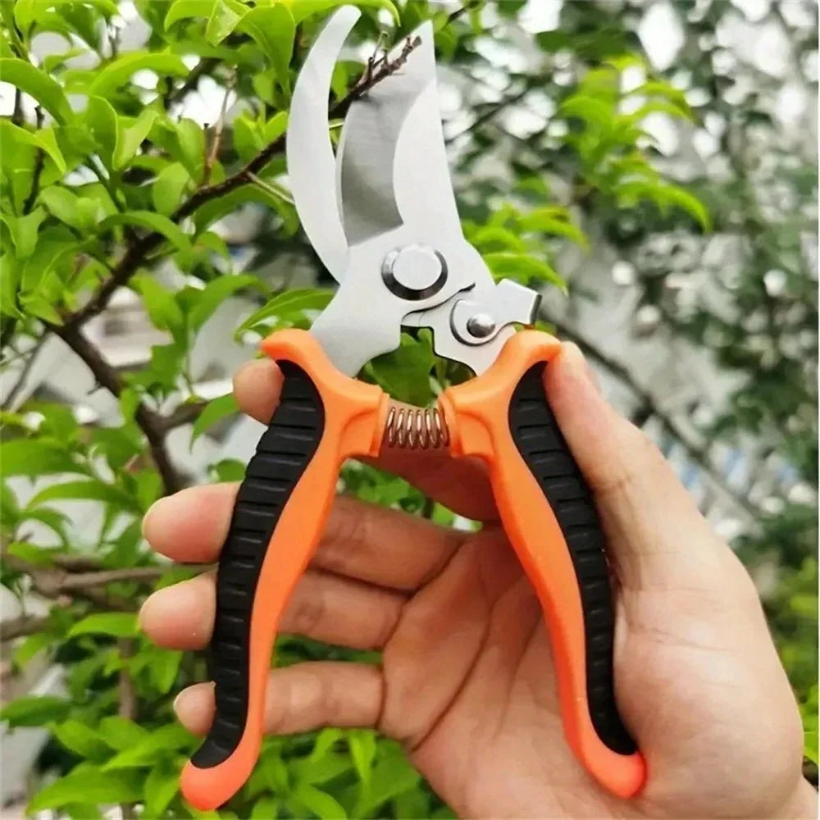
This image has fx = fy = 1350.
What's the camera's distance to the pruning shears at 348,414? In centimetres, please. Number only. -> 30.9
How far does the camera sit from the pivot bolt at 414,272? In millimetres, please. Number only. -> 320
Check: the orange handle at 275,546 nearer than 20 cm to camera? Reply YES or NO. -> NO
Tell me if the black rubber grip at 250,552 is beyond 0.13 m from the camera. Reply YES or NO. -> YES
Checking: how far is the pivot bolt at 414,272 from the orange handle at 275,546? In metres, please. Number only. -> 0.073
